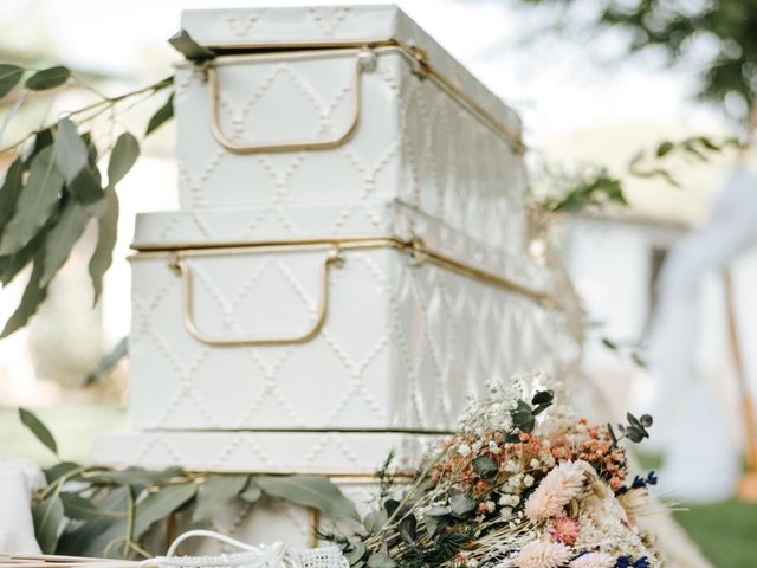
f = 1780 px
Q1. How long would a straight line from the lower white box at 261,452 to the white decorative box at 328,321 be, in metres? No need to be exact. Return JSON.
A1. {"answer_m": 0.1}

Q2. Range to the lower white box at 261,452, in metres? No need to be exact. Return JSON.
A2. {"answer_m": 1.3}

Q3. How long do you think the white decorative box at 328,321 is, in metres? No need to be exact. Return JSON.
A3. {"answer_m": 0.3}

Q4. What depth would a depth sensor at the camera report for the white decorative box at 328,321, in metres? No need to be exact. Return JSON.
A4. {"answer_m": 1.3}

